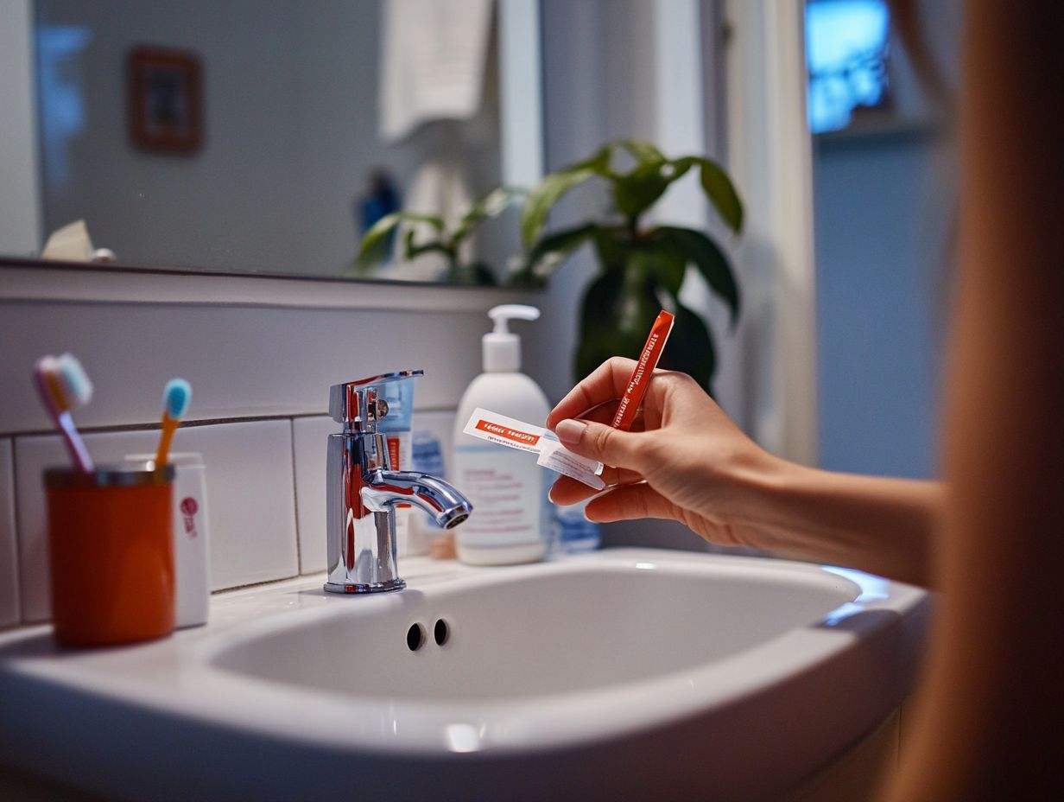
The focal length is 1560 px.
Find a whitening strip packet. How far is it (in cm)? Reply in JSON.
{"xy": [535, 445], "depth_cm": 101.1}
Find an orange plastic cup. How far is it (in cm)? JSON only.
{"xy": [110, 555], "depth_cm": 88.1}
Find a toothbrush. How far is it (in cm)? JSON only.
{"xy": [64, 398], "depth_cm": 88.5}
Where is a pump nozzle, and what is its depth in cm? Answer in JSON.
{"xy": [503, 339], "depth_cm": 118.9}
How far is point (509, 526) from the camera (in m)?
1.158
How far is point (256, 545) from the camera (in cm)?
108.4
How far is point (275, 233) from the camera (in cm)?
112.7
